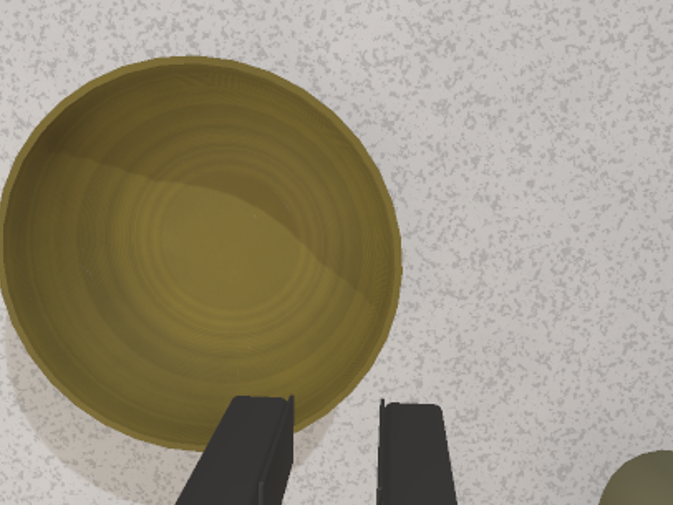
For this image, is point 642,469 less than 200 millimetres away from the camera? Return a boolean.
false
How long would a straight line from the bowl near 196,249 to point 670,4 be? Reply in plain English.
Best guess: 248 millimetres.
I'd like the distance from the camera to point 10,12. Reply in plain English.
Point 10,12 sits about 271 millimetres away.
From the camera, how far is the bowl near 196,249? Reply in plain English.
I'd say 285 millimetres.
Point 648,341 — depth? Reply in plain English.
It's about 283 millimetres away.
